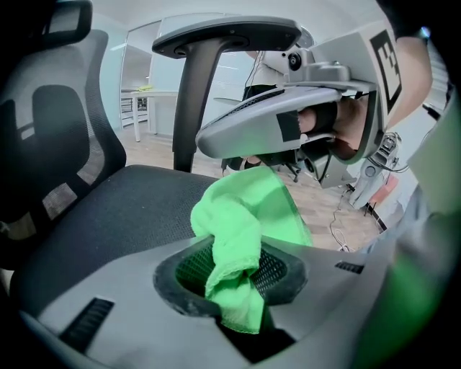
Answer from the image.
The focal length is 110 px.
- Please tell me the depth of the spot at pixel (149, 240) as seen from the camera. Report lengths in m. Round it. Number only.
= 0.10
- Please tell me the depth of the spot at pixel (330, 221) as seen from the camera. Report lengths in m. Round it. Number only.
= 1.07
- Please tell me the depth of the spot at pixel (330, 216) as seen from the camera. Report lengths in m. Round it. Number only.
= 1.15
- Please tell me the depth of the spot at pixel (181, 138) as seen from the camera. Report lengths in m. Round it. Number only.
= 0.21
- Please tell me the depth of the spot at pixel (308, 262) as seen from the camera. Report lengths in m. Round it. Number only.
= 0.05
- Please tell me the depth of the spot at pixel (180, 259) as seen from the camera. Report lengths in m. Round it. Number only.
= 0.06
